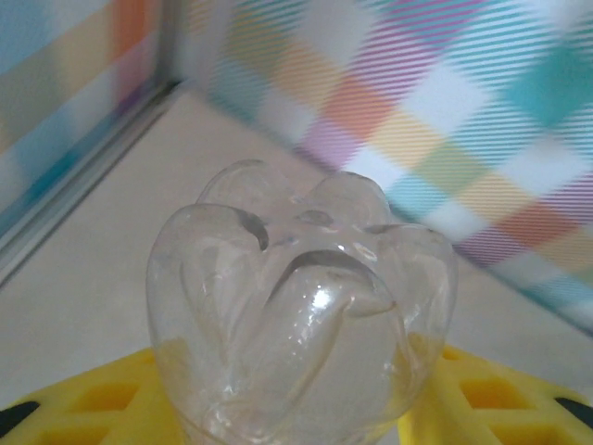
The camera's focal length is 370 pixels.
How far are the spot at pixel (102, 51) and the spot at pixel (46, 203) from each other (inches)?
8.2
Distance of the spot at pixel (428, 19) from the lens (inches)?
16.5
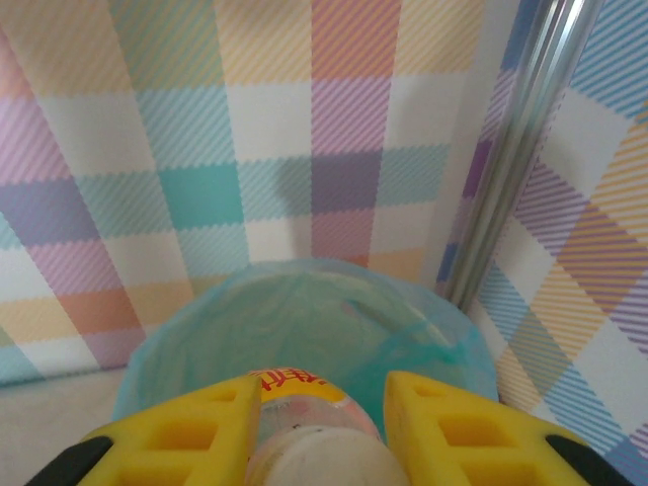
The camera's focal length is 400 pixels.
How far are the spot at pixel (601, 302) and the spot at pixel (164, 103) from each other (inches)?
19.6
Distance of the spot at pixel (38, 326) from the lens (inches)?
22.1
